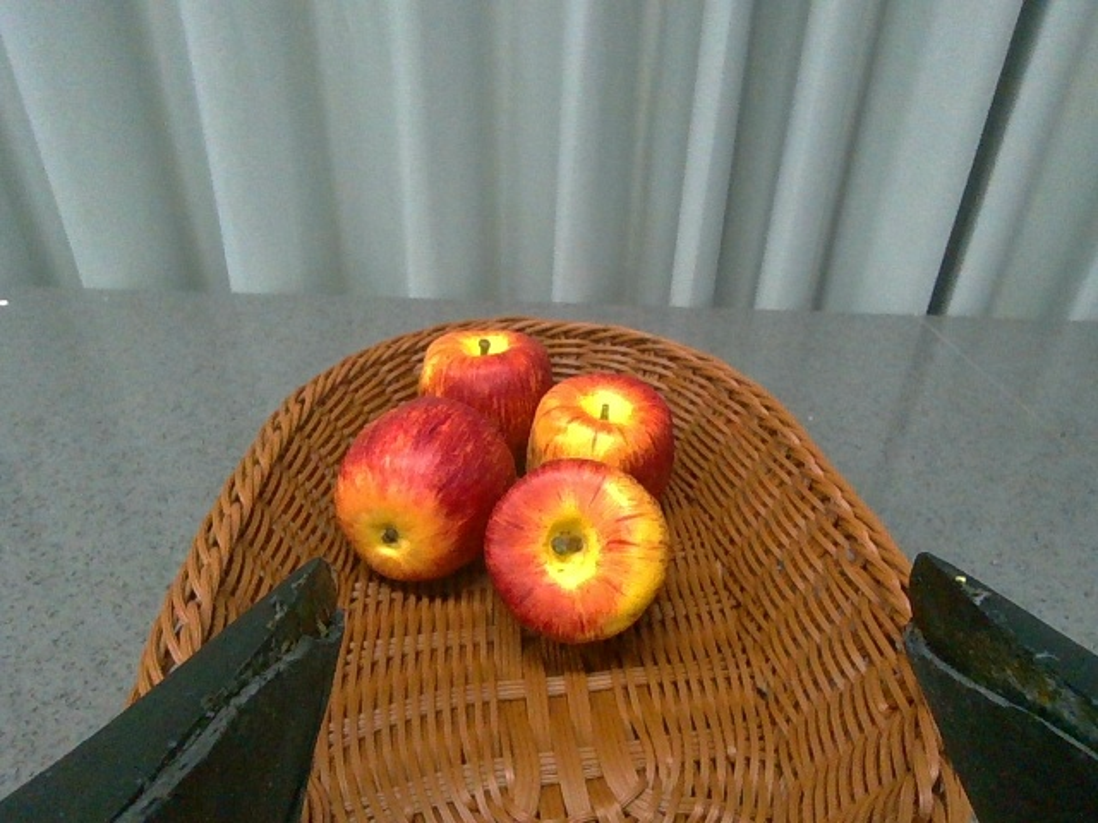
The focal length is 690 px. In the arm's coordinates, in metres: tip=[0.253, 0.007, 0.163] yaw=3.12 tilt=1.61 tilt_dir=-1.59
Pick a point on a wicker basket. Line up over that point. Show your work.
Wicker basket: at (791, 564)
Going straight down, the gripper lands: below the image
Error right in the image ≈ 0.091 m
Error up in the image ≈ 0.133 m
Image right, in the arm's axes = (cos(yaw), sin(yaw)) = (cos(3.12), sin(3.12)) = (-1.000, 0.022)
Image up, in the arm's axes = (-sin(yaw), cos(yaw)) = (-0.022, -1.000)
Move = error right × image right + error up × image up = 0.091 × (-1.000, 0.022) + 0.133 × (-0.022, -1.000) = (-0.094, -0.131) m
Target = tip + move = (0.253, 0.007) + (-0.094, -0.131) = (0.159, -0.124) m
Distance to move = √((-0.094)² + (-0.131)²) = 0.161 m
Lined up before moving (within 0.02 m)? 0.161 ≥ 0.02, so no
